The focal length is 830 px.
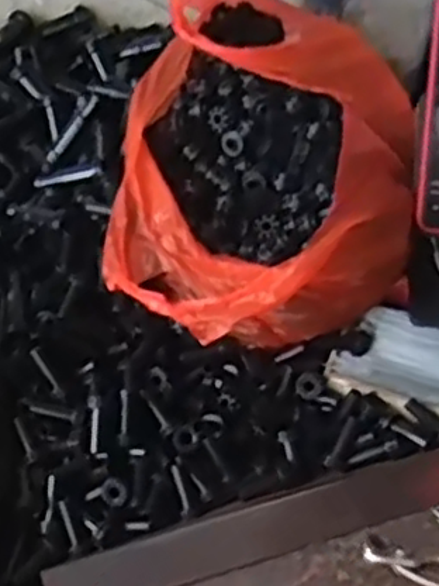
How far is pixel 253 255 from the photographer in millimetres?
613

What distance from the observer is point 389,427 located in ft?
1.89

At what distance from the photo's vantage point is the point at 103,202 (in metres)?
0.68

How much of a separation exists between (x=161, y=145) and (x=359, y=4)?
9.73 inches

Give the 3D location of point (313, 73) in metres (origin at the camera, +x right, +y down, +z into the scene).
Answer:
(0.072, -0.166, 0.661)

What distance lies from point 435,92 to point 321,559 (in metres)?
0.33

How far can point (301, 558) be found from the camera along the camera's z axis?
1.741 ft

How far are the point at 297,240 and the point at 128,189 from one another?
13.4cm

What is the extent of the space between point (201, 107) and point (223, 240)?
10.9 cm

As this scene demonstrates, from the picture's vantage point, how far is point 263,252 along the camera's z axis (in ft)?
1.97

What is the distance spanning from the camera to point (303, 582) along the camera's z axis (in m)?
0.52

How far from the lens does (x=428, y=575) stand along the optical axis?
0.48m

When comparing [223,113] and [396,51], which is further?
[396,51]

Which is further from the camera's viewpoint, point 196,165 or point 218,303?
point 196,165

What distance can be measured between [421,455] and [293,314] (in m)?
0.14

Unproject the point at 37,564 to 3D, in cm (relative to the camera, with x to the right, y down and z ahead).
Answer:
(-11.7, 17.3, 51.8)

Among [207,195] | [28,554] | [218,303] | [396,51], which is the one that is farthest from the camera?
[396,51]

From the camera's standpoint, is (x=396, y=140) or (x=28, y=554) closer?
(x=28, y=554)

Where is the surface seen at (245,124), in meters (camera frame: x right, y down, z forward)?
(0.020, -0.126, 0.652)

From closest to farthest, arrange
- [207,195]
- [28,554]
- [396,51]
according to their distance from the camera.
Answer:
[28,554] < [207,195] < [396,51]

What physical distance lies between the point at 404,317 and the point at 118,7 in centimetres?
43.5

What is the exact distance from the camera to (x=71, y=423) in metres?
0.57

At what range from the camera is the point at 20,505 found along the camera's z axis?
53.5 cm
